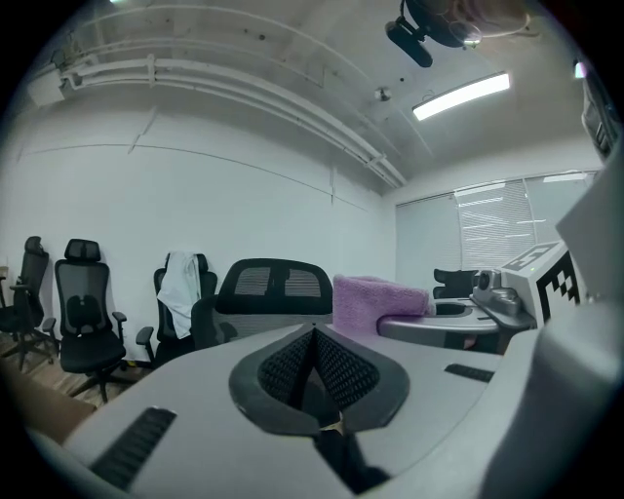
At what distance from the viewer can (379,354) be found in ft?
0.202

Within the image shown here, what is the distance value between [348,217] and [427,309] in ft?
7.037

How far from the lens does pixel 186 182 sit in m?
1.034

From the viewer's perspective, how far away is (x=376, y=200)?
2.616m

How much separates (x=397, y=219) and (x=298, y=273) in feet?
8.771

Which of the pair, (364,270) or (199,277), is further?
(364,270)

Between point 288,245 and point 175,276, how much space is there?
1074mm

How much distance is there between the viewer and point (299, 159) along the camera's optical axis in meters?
1.734

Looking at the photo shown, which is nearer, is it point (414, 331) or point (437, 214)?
point (414, 331)

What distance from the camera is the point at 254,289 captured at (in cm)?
41.2

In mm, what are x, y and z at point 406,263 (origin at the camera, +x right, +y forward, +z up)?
(1629, 2283, -188)

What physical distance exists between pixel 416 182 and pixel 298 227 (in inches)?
89.46

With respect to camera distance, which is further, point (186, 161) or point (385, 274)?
point (385, 274)

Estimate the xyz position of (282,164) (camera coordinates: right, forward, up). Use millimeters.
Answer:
(-350, 1593, 1064)

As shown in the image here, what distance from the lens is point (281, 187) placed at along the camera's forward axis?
157.0 centimetres

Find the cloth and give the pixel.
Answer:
(375, 300)

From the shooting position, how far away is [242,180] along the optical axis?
1.332 metres

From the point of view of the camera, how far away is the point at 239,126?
1.303 metres
